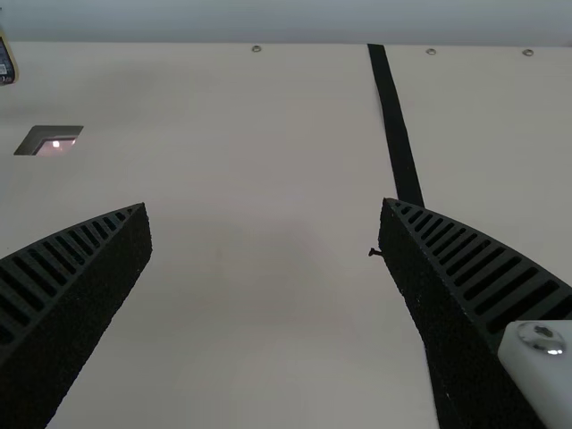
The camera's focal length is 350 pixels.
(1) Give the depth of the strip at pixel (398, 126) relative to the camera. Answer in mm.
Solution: 413 millimeters
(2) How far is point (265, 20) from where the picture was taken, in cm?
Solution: 55.0 centimeters
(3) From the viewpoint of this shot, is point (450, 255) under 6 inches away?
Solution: yes
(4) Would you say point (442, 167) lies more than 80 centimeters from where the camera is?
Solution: no
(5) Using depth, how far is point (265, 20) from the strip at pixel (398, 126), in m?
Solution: 0.295 meters
